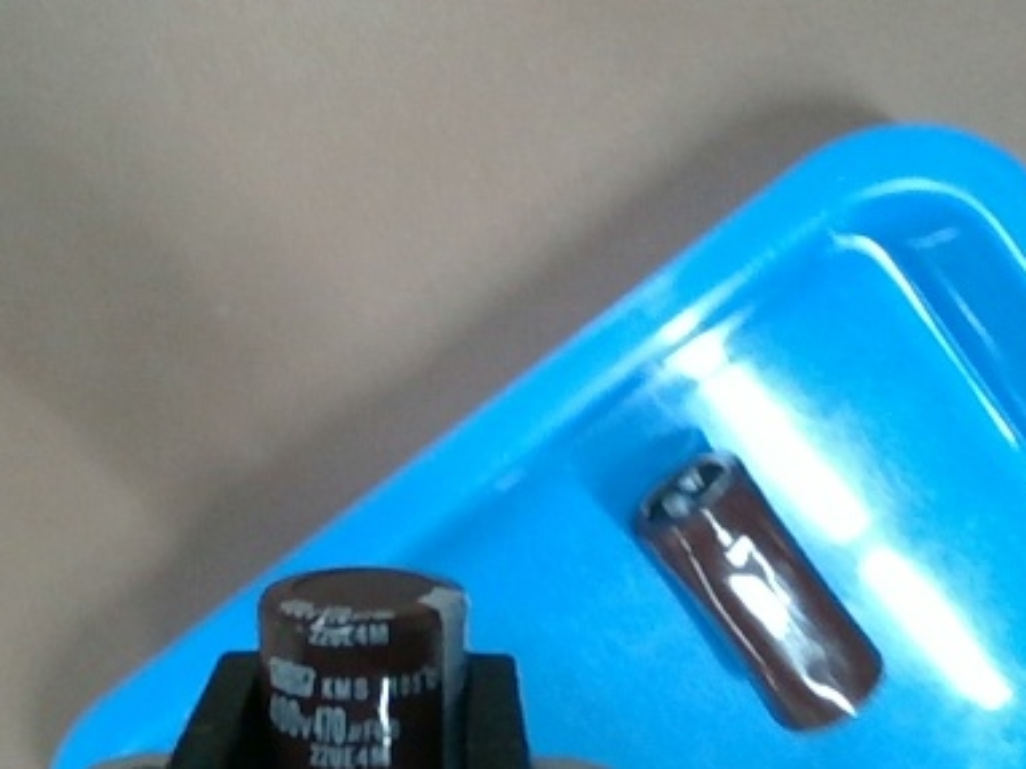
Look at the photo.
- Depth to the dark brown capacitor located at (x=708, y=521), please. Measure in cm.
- 22.7 cm
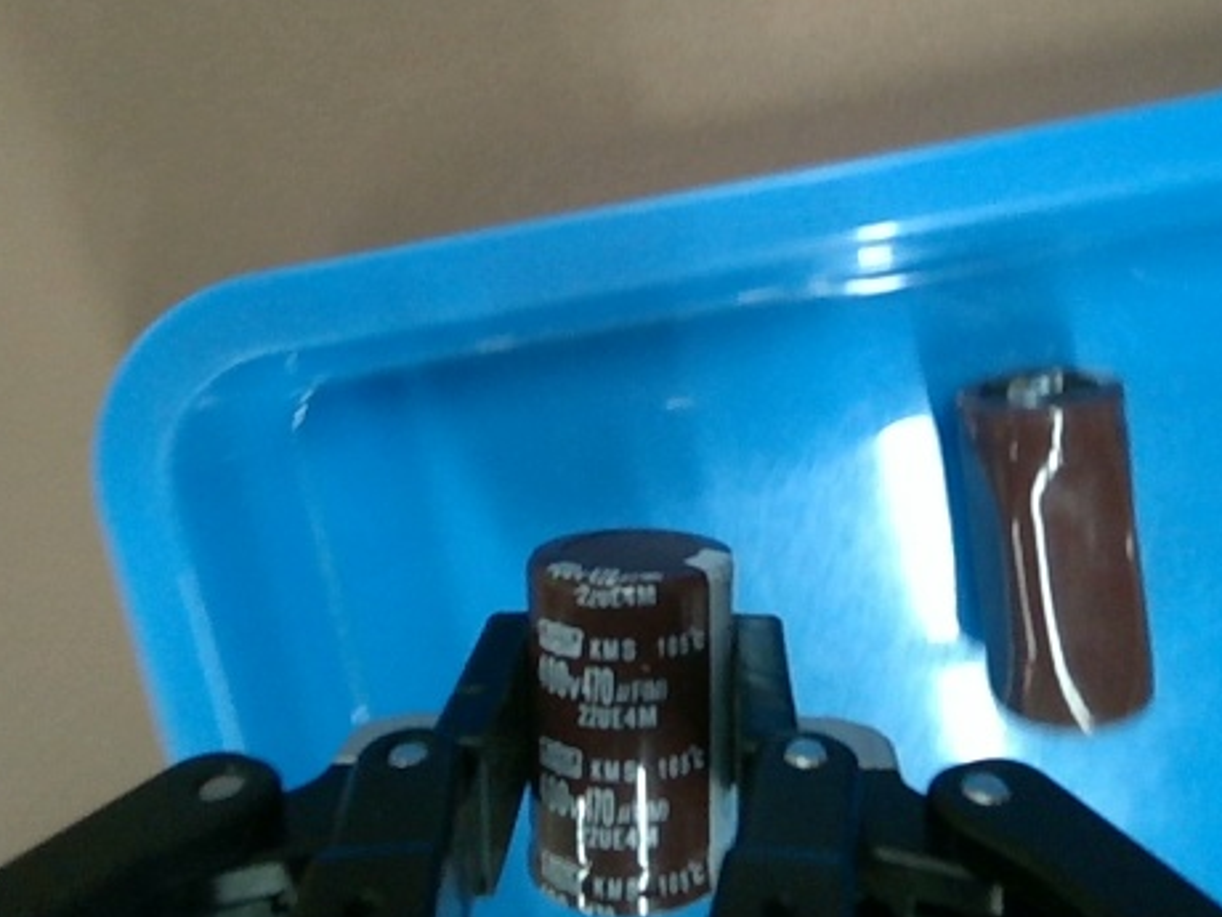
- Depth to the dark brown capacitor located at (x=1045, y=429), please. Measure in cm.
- 17.6 cm
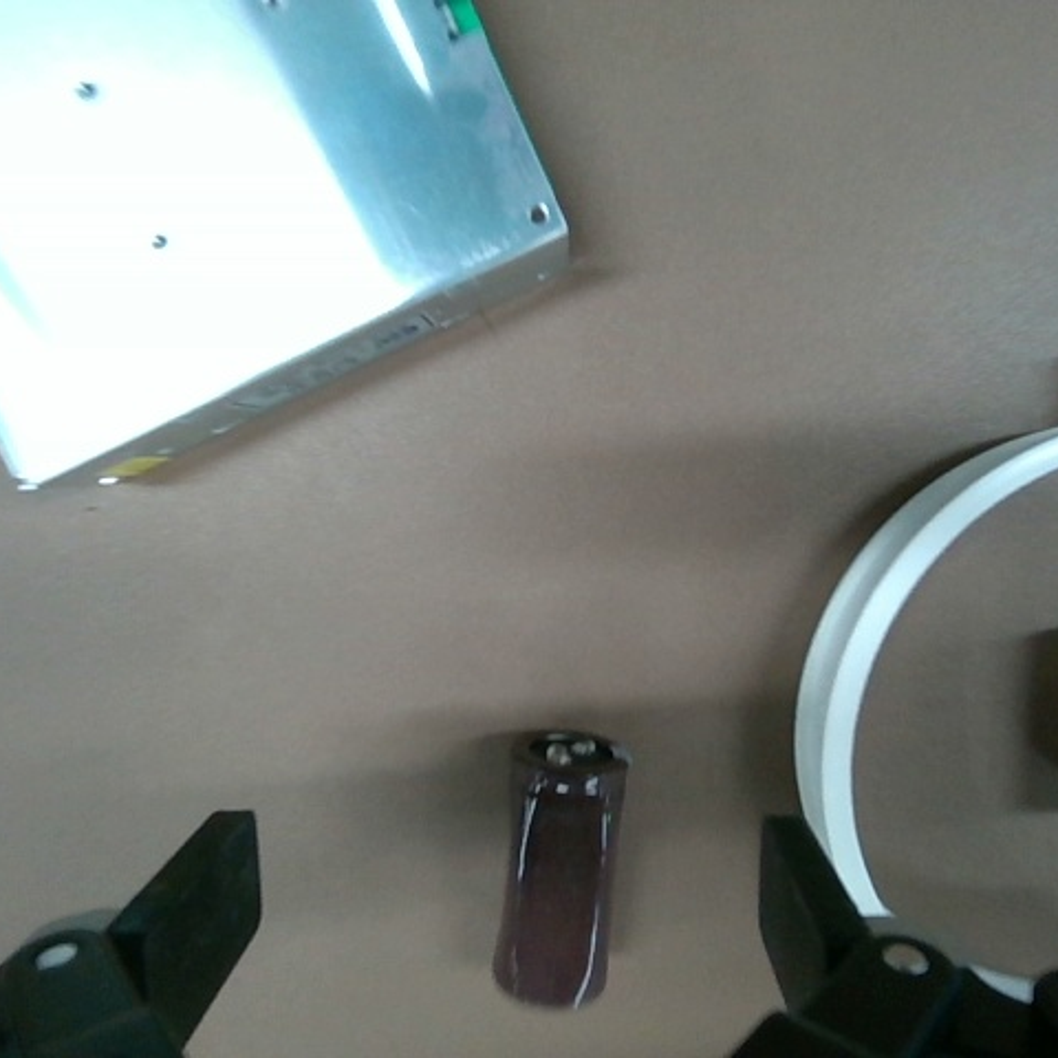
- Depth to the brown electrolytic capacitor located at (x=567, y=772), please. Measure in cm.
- 20.2 cm
